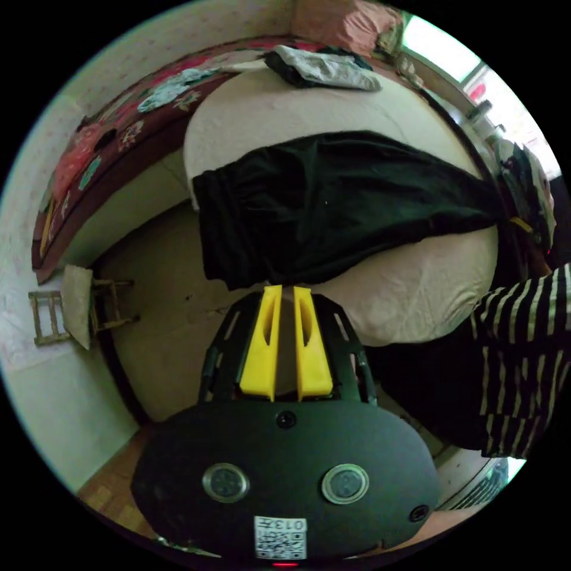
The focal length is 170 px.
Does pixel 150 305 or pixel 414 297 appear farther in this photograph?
pixel 150 305

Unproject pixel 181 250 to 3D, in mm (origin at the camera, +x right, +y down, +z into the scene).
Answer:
(-857, -320, 1153)

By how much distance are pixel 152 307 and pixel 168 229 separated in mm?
672

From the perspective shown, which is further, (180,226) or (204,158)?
(180,226)

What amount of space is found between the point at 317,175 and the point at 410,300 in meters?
0.325

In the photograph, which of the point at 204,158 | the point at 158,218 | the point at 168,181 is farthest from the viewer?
the point at 158,218

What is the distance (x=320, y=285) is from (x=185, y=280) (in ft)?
3.997

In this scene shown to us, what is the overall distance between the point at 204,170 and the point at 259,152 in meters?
0.131

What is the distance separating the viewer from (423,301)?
312 millimetres

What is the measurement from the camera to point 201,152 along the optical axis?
283 mm

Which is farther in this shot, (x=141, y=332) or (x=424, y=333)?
(x=141, y=332)

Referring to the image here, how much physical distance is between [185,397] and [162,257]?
4.019ft

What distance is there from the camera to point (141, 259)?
1.117 m

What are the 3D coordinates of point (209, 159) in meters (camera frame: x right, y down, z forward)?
(-0.181, -0.296, 0.284)

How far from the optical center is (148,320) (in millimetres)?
1129

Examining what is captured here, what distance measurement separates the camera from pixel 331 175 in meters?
0.278

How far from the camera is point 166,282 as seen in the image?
3.761ft

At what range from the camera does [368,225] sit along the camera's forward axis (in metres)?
0.278

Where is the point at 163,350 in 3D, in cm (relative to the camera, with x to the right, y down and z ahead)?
(-107.4, 51.7, 113.3)

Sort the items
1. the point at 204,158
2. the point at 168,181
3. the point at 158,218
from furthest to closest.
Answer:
the point at 158,218 > the point at 168,181 > the point at 204,158

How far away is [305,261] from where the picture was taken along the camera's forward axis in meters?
0.282

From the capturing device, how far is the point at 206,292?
117.3 cm

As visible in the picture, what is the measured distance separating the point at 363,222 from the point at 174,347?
1.515m
